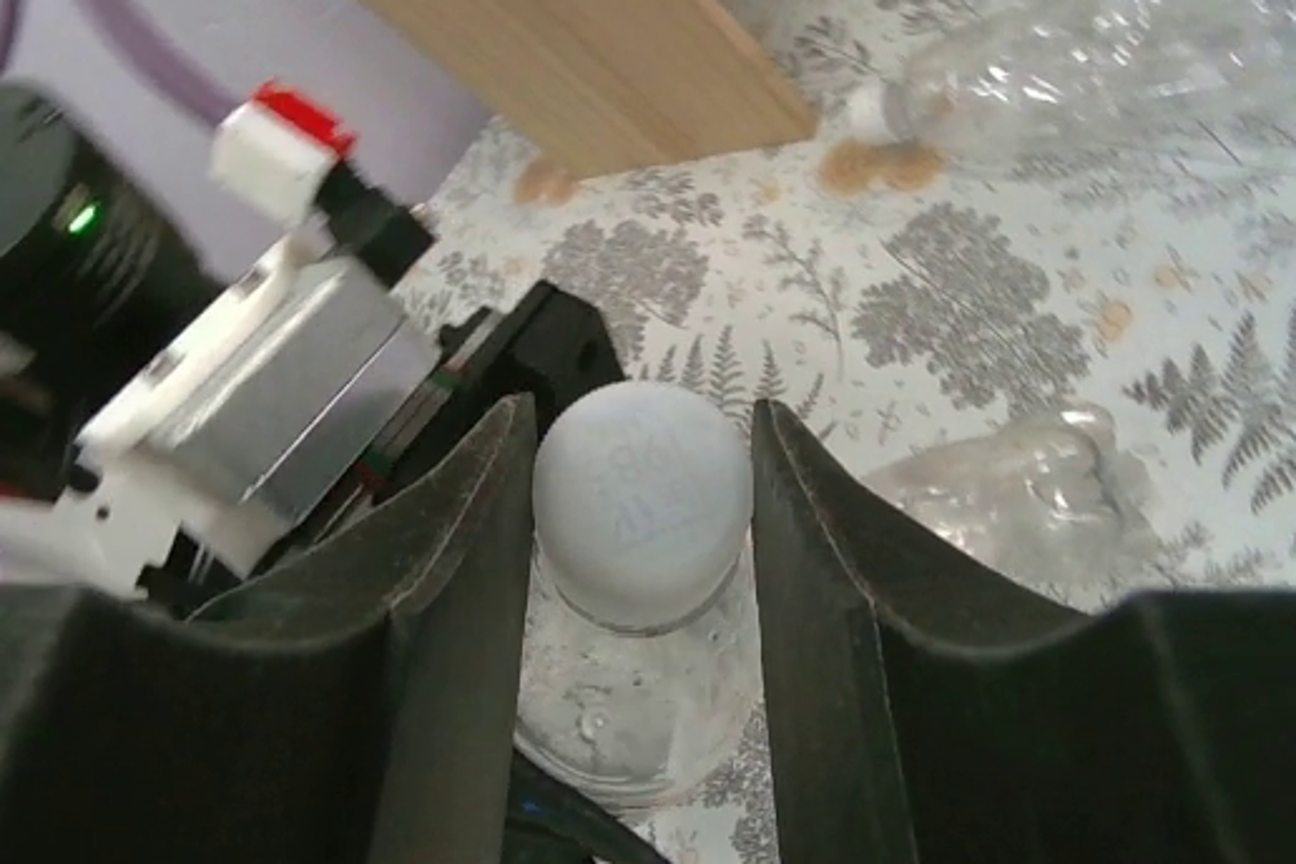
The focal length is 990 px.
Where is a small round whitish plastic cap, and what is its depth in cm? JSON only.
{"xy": [641, 478], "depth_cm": 13.7}
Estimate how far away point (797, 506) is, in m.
0.100
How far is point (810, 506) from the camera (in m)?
0.100
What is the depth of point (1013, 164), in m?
0.472
